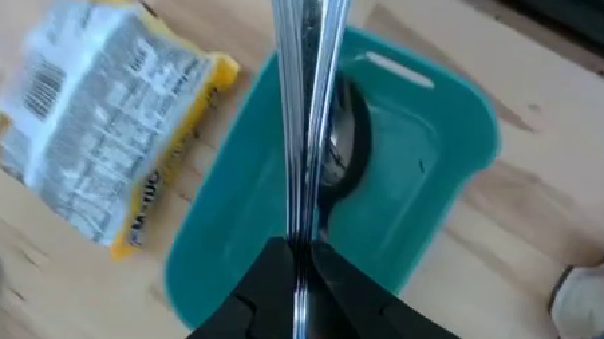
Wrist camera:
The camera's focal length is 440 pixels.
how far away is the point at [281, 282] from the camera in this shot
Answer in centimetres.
The depth is 7.9 cm.

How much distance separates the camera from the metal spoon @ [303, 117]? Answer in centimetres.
It's about 10.0 cm away.

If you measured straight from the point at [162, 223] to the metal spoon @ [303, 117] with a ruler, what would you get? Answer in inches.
Roughly 7.5 in in a straight line.

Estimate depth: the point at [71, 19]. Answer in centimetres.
Depth: 22.9 cm.

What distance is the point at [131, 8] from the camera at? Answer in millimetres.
I'd say 236 mm.

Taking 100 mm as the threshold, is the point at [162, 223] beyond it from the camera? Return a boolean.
true

